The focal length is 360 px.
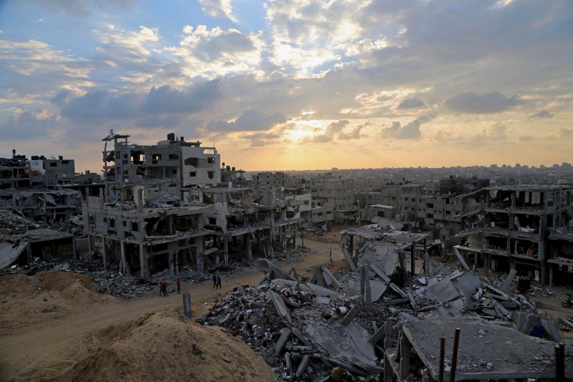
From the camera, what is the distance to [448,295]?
18.8 metres

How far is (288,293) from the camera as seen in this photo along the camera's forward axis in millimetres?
16609

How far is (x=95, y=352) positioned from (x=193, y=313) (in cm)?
646

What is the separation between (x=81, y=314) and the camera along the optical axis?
20797 mm

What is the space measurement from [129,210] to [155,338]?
55.4 ft

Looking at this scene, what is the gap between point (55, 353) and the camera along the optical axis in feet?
52.0

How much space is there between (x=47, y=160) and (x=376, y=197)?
5783cm

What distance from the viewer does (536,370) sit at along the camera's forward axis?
800 cm

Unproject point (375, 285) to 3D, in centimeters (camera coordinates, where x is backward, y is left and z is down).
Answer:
(-1991, -489, 517)

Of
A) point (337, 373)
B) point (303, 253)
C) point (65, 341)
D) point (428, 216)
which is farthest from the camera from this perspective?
point (428, 216)

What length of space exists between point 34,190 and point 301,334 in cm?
5150

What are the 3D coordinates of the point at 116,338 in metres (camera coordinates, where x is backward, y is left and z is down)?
(-15.56, 7.27, 6.34)

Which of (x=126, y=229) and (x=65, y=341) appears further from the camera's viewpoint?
(x=126, y=229)

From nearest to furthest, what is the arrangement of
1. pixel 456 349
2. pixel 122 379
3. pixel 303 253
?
pixel 456 349 < pixel 122 379 < pixel 303 253

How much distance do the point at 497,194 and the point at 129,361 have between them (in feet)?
103

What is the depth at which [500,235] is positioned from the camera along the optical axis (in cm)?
3028

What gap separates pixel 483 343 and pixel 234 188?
29.0m

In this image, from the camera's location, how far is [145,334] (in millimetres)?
13344

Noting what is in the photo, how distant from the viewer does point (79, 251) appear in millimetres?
34906

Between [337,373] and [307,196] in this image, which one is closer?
[337,373]

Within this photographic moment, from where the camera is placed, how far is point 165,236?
26.8m

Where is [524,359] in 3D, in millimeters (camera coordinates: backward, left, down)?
(-8391, -5506, 3897)

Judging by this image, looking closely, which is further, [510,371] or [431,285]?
[431,285]
